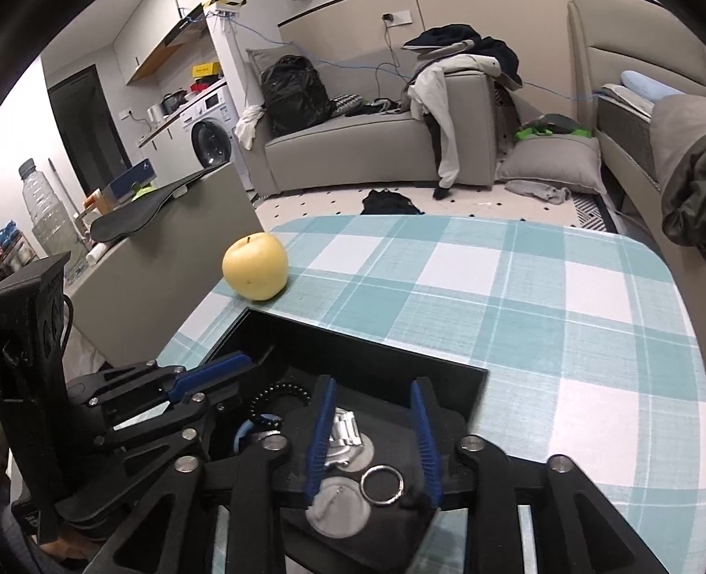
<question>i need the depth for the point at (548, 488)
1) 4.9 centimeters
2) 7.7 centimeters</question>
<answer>1</answer>
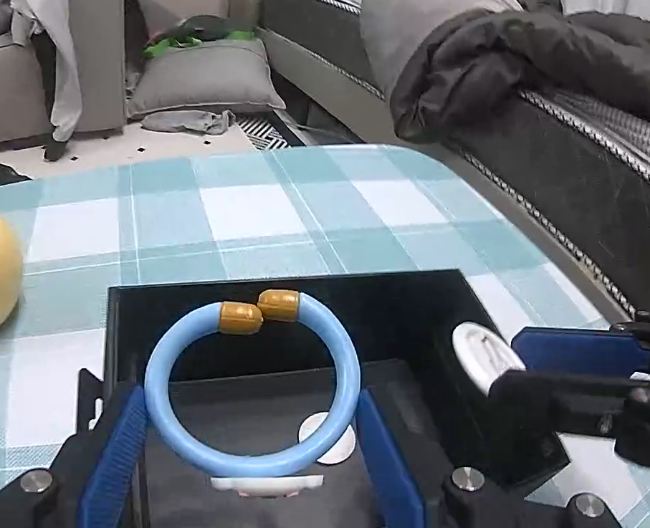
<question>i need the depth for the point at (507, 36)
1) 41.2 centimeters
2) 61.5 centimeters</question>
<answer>2</answer>
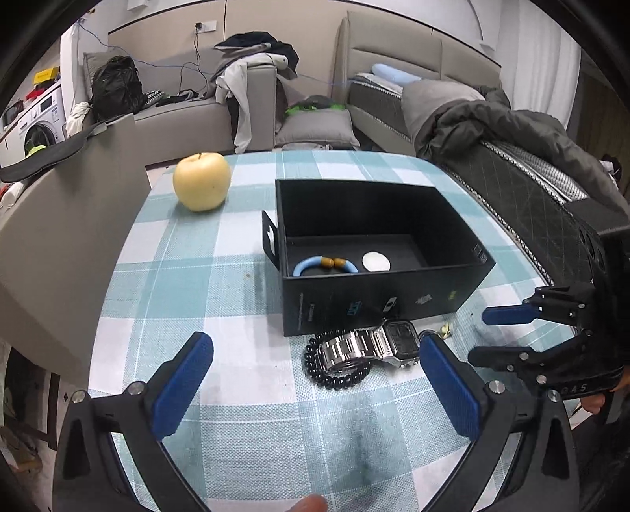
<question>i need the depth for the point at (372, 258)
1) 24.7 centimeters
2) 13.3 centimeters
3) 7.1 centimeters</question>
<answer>1</answer>
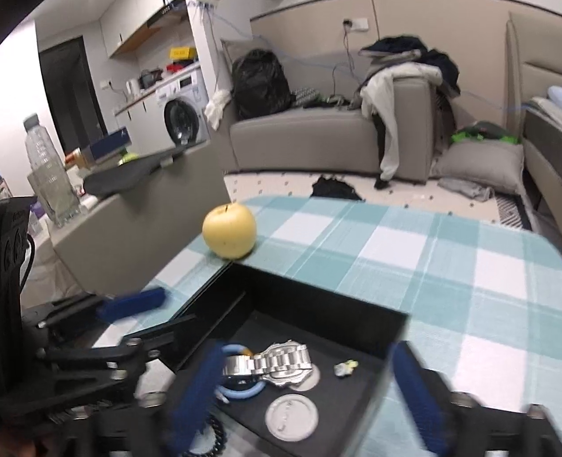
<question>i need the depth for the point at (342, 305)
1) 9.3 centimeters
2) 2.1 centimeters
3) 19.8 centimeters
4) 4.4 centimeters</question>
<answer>3</answer>
